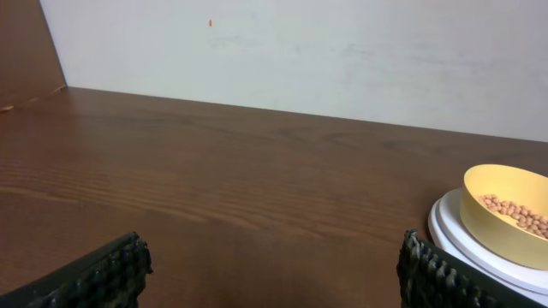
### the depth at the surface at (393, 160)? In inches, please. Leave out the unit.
18.6

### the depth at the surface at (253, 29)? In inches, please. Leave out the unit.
21.2

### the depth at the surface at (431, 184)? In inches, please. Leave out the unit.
16.6

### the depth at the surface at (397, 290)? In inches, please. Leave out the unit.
10.5

